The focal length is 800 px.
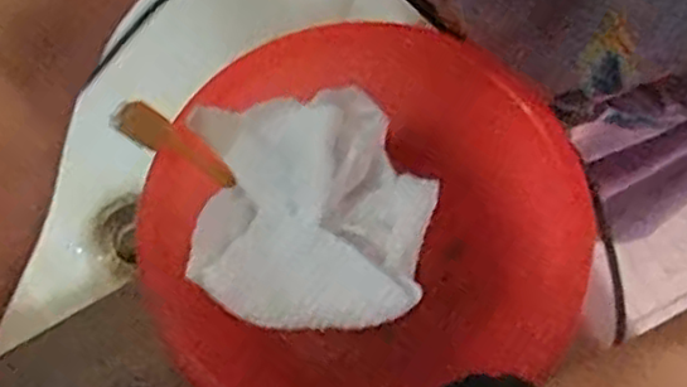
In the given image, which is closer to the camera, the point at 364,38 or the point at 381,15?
the point at 364,38

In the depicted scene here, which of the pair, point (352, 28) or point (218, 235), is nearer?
point (218, 235)

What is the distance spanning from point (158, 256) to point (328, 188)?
0.347ft

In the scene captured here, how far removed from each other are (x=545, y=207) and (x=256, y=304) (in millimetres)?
154

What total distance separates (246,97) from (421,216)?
0.393 feet

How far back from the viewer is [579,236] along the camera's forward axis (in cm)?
39.1

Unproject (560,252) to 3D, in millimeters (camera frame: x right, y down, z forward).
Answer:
(104, 28, 393)

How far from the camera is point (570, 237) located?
39.2cm

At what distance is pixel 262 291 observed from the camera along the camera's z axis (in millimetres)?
338

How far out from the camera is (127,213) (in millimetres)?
637

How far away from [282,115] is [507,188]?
12.2 centimetres

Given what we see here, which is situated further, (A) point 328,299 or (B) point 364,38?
(B) point 364,38

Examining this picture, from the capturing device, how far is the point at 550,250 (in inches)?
15.55

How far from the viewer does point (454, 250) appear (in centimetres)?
40.9

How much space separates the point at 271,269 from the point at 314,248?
0.066 feet

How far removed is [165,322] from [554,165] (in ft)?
0.678

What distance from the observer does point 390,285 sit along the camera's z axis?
32.8 cm

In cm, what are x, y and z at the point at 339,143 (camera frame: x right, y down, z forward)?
(-0.2, -2.2, 35.2)

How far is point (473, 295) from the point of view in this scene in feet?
1.319

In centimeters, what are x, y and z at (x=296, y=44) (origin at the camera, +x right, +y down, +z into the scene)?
(-2.5, -7.8, 42.2)

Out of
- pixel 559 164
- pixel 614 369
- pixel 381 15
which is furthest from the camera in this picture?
pixel 381 15

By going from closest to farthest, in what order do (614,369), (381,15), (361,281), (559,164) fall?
(614,369)
(361,281)
(559,164)
(381,15)

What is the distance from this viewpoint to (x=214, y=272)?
0.343 m
